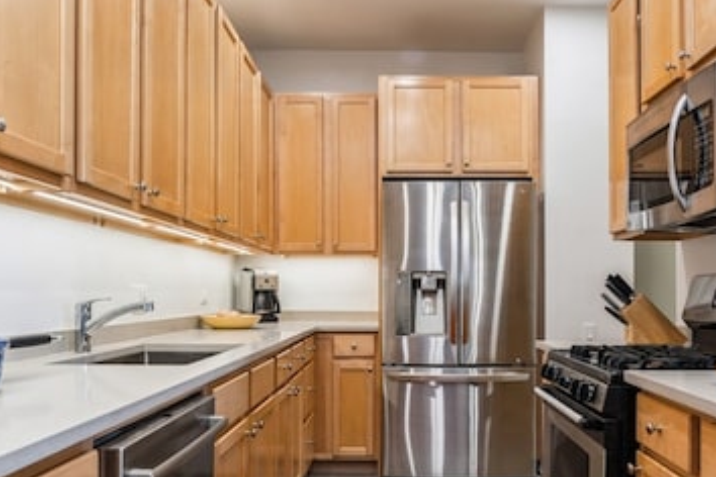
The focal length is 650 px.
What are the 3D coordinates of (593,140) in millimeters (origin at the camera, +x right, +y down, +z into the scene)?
(1494, -609, 4097)

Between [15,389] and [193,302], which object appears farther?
[193,302]

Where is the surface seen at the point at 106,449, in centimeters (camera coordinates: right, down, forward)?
(-45, 38, 117)

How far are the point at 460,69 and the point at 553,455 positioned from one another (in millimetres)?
3420

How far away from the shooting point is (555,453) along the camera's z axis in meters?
2.22

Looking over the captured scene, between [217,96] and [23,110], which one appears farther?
[217,96]

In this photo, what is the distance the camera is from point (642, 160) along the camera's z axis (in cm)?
228

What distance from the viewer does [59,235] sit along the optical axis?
234 cm

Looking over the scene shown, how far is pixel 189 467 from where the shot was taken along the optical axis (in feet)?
4.86

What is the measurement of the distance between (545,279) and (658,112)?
6.80ft

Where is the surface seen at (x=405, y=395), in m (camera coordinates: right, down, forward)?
(0.29, 0.95, 3.84)

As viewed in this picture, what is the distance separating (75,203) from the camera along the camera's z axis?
2.13m

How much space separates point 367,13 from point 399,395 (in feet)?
8.00

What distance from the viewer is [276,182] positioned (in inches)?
180

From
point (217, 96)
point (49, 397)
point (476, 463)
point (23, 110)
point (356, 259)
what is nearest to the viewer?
point (49, 397)

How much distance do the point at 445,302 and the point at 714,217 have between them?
2072 millimetres

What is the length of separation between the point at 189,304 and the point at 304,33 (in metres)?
2.12

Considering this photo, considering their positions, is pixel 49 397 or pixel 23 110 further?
pixel 23 110

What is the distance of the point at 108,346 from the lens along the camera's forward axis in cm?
256

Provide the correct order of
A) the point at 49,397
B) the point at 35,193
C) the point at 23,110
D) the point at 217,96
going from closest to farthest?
the point at 49,397
the point at 23,110
the point at 35,193
the point at 217,96

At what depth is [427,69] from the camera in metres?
4.99

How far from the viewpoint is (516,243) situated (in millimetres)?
3859

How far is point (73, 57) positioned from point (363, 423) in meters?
2.81
